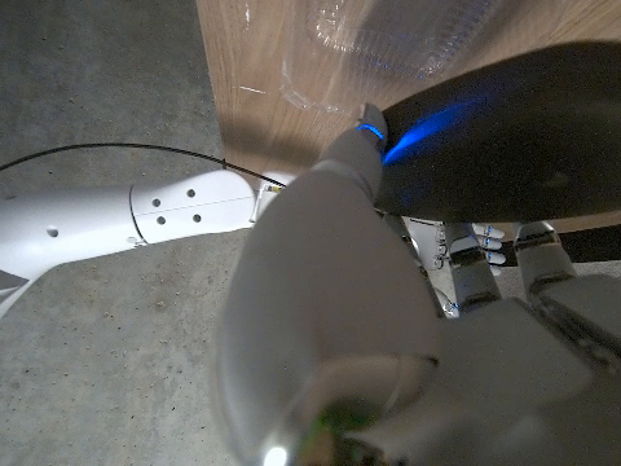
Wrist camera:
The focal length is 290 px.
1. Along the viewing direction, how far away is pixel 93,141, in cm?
About 80.6 cm from the camera.
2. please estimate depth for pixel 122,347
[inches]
Maybe 28.8 in.
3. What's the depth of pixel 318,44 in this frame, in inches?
Pixel 318,44 sits about 9.1 in away.
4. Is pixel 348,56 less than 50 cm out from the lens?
yes
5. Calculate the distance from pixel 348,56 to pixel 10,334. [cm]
Just about 87.2 cm.
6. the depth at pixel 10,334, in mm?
Pixel 10,334 sits about 700 mm away.
